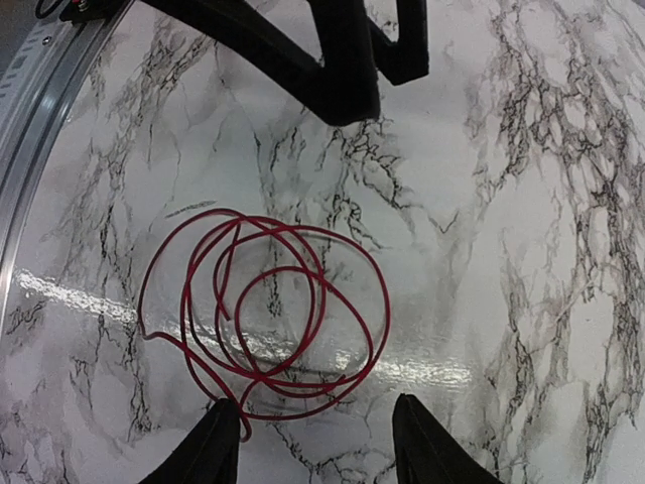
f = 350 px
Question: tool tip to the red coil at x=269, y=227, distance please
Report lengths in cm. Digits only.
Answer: 10.1

